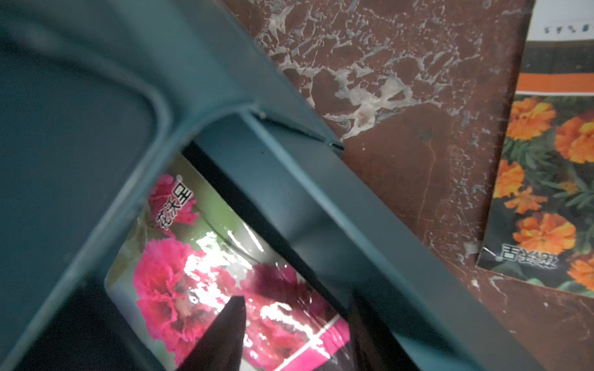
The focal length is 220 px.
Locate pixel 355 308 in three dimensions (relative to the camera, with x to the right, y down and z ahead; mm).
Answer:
(23, 45, 88)

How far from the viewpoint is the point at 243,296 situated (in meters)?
0.097

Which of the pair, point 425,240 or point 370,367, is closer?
point 370,367

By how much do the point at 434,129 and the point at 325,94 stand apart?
0.080 metres

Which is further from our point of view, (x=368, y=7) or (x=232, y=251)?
(x=368, y=7)

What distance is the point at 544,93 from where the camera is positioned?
12.6cm

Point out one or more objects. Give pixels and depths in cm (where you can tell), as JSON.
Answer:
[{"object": "flower bag", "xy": [192, 277], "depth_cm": 11.2}, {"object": "orange bag", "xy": [557, 193]}]

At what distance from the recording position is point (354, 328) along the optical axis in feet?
0.296

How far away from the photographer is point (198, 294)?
11.3cm

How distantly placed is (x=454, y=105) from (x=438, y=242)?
0.284ft

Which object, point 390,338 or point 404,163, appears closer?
point 390,338

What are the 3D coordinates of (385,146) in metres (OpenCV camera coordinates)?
(0.064, -0.027, 0.159)

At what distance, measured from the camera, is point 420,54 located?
0.480 feet

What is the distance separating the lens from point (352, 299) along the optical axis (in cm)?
9.2

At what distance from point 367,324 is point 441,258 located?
0.109 metres

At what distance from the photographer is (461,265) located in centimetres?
15.1

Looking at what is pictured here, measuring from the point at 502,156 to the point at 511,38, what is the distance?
0.066 metres

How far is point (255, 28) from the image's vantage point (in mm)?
182
